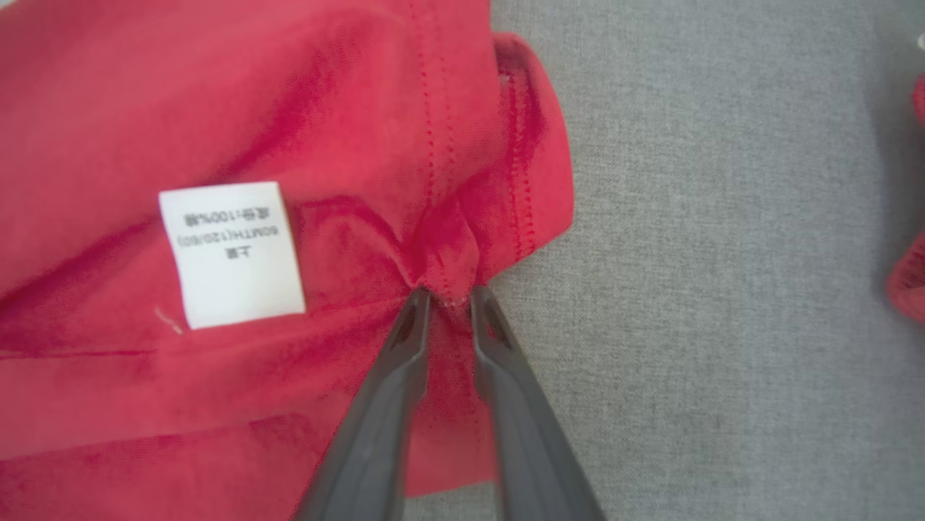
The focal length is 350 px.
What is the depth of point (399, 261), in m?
0.10
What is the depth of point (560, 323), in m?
0.11
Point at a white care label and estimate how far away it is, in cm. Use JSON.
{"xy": [226, 223], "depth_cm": 8.5}
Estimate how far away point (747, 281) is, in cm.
11.3
